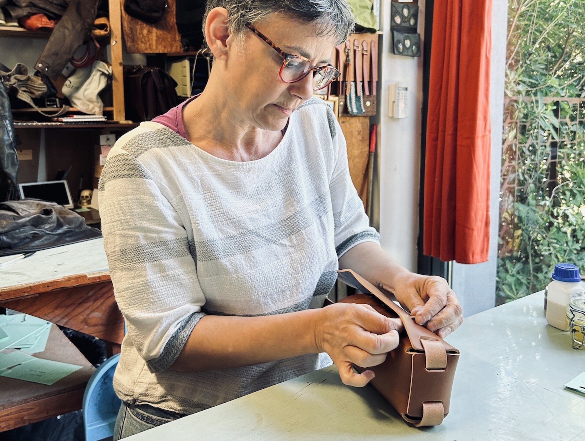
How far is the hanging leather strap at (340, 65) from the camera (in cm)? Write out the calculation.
Endpoints: (340, 45), (342, 94)
Physical size: about 28.3 cm
Size in the image = sqrt((342 - 340)^2 + (94 - 45)^2) = 49 px
Focal length: about 530 px
Distance from the camera = focal length * physical size / size in the image = 530 * 28.3 / 49 = 306.1 cm
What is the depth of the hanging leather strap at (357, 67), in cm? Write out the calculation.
Endpoints: (357, 38), (359, 95)
Physical size: about 32.5 cm
Size in the image = sqrt((359 - 357)^2 + (95 - 38)^2) = 57 px
Distance from the camera = focal length * physical size / size in the image = 530 * 32.5 / 57 = 302.2 cm
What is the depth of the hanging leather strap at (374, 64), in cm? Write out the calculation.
Endpoints: (373, 40), (374, 95)
Physical size: about 31.8 cm
Size in the image = sqrt((374 - 373)^2 + (95 - 40)^2) = 55 px
Distance from the camera = focal length * physical size / size in the image = 530 * 31.8 / 55 = 306.4 cm
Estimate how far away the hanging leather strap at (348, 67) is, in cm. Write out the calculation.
Endpoints: (348, 40), (348, 94)
Physical size: about 31.0 cm
Size in the image = 94 - 40 = 54 px
Distance from the camera = focal length * physical size / size in the image = 530 * 31.0 / 54 = 304.3 cm
